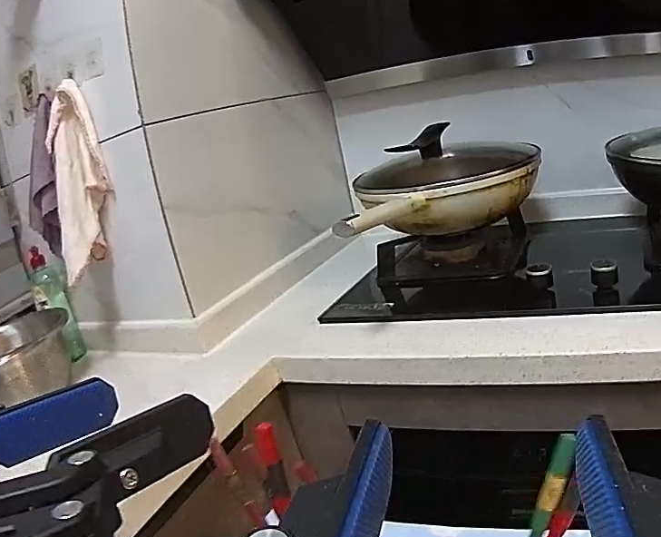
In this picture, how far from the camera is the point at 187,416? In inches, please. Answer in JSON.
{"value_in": 6.0}

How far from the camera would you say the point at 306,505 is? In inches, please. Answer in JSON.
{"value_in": 3.8}

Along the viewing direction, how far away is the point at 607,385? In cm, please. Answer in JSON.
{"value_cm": 58.2}

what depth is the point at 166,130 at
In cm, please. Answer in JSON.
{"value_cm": 82.5}

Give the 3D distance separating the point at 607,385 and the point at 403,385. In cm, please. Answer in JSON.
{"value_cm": 26.0}

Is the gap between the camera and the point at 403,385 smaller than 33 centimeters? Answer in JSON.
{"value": false}

